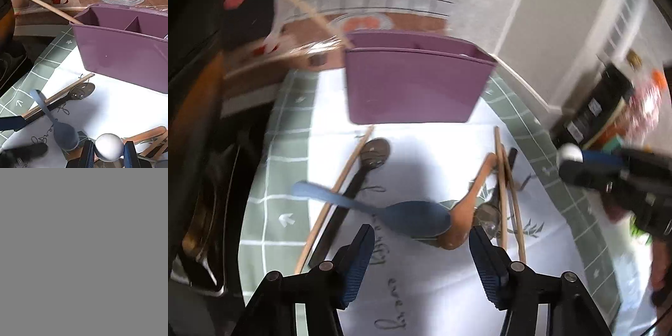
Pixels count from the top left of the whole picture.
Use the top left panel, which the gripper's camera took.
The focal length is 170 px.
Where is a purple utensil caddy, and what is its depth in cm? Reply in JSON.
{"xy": [132, 55], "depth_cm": 24.5}
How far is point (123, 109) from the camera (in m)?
0.271
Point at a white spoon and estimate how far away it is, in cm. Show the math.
Position in the image: (109, 147)
Edge pixels: (109, 133), (109, 162)
Span in pixels = 162 - 133 = 29 px
True span ≈ 2.1 cm
Depth = focal length × true span / span in pixels = 170 × 2.1 / 29 = 12.3 cm
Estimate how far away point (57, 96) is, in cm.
29.8
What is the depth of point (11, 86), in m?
0.331
